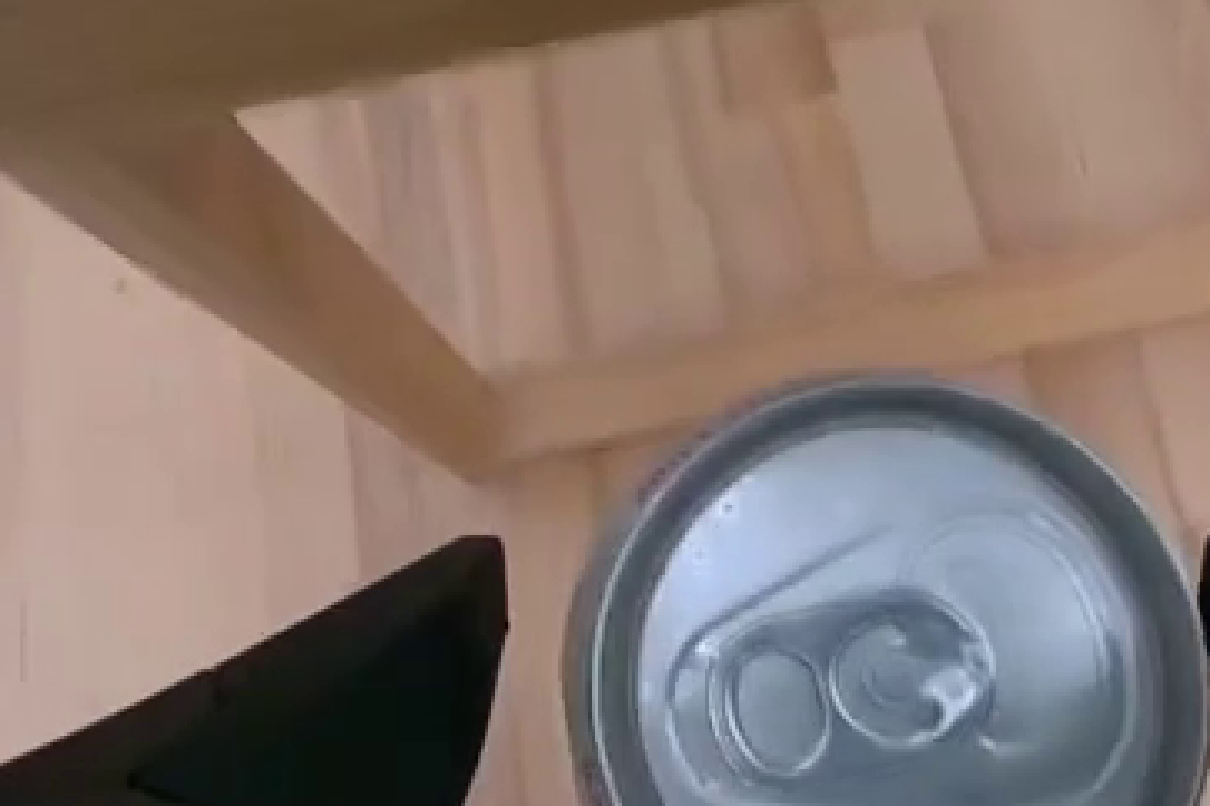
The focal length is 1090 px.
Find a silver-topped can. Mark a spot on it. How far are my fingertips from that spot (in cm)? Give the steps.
Where the fingertips would meet: pixel (868, 569), depth ≈ 10.9 cm
Silver-topped can: pixel (887, 683), depth ≈ 9.9 cm
Forward = object depth - fingertip depth = 9.9 - 10.9 = -1.0 cm
Right of the fingertips ≈ 0.1 cm
Down from the fingertips ≈ 0.9 cm
Total distance = √(forward² + right² + down²) = √((-1.0)² + 0.1² + 0.9²) = 1.3 cm
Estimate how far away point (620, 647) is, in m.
0.100
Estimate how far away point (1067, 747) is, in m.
0.098
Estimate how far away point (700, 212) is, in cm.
23.6
